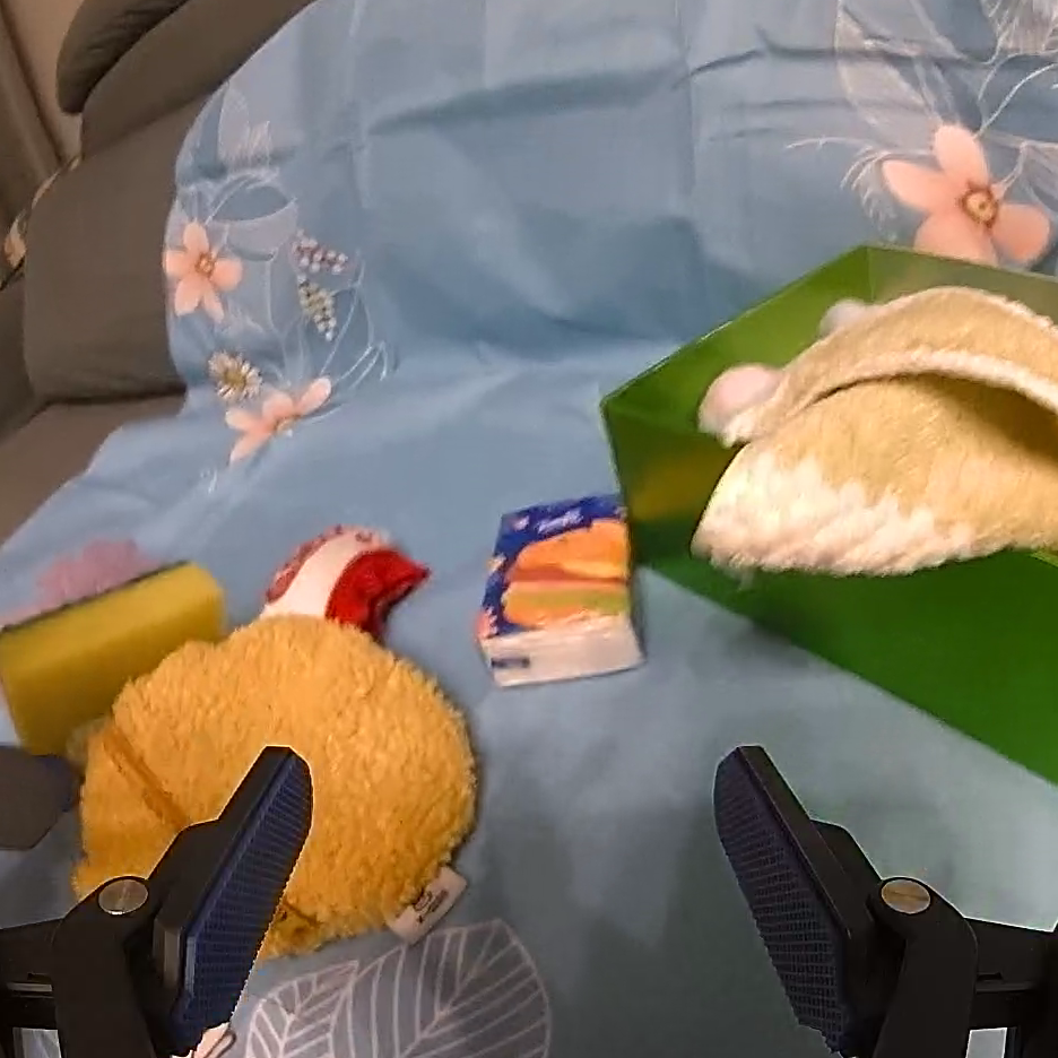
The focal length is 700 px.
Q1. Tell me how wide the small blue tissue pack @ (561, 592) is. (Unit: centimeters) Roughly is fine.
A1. Roughly 5 cm.

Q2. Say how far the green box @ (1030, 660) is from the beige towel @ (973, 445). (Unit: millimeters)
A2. They're about 57 mm apart.

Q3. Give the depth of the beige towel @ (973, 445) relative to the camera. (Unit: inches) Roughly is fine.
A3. Looks like 5 in.

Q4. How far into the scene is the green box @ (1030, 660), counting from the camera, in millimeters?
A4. Estimated at 132 mm.

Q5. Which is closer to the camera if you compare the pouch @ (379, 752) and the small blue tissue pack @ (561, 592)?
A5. The pouch is in front.

